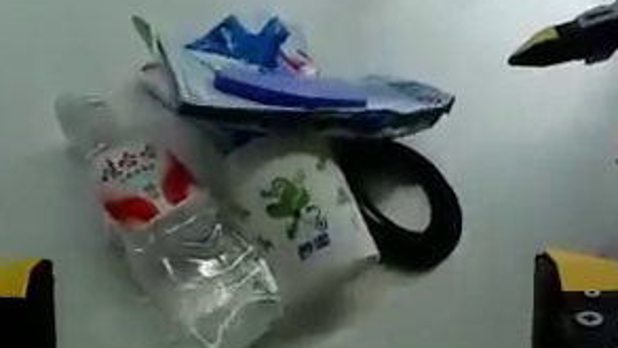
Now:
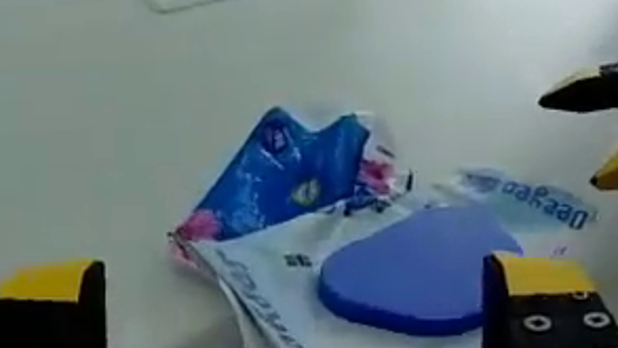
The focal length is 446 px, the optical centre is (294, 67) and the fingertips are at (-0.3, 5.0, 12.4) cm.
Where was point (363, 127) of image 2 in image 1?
[284, 27]
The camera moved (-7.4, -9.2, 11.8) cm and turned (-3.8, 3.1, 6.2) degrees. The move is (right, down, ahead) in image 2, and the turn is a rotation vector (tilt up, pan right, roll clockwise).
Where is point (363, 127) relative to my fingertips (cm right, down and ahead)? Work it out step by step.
In image 1: (284, 27)
Lens distortion: small
Corrected for the turn = (284, 27) rotated by (3.8, -3.1, -6.2) degrees = (254, -1)
Shift in y = -1 − 127 = -128 px
Pixels from centre = -1 − 67 = -68 px
Depth = (focal length × move down − pixels from centre × move ahead) ÷ shift = (446 × (-9.2) − (-68) × 11.8) ÷ (-128) = (-4103.2 − (-802.4)) ÷ (-128) = -3300.8 ÷ (-128) = 25.8 cm
Right of the camera = (x − centre x) × depth ÷ focal length = (363 − 294) × 25.8 ÷ 446 = 4.0 cm
Down from the camera = (y − centre y) × depth ÷ focal length = (127 − 67) × 25.8 ÷ 446 = 3.5 cm
Offset = (right, down, depth) − fingertips = (4.0, 3.5, 25.8) − (-0.3, 5.0, 12.4) = (4.3, -1.5, 13.4) cm
Between the fingers? no
